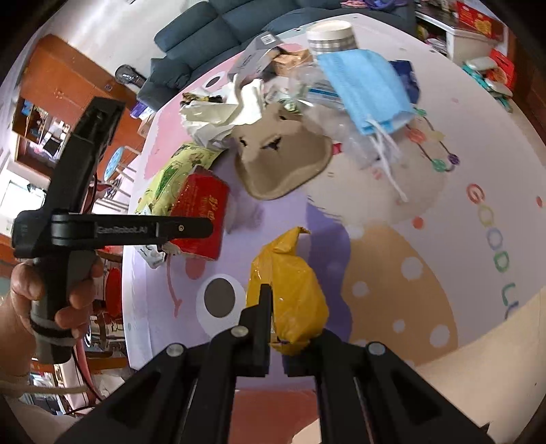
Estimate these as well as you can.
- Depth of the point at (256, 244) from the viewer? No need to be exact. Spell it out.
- one hundred ninety-one millimetres
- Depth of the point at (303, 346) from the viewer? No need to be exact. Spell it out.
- seventy-six millimetres
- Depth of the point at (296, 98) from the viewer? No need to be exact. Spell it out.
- one hundred sixty-six millimetres
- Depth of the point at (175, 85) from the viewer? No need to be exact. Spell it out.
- one thousand one hundred twenty-one millimetres
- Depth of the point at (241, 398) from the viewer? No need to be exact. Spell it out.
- one hundred fifty-three millimetres
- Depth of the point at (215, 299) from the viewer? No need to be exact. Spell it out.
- one hundred ninety-three millimetres
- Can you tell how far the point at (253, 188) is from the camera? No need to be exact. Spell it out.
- two hundred six millimetres
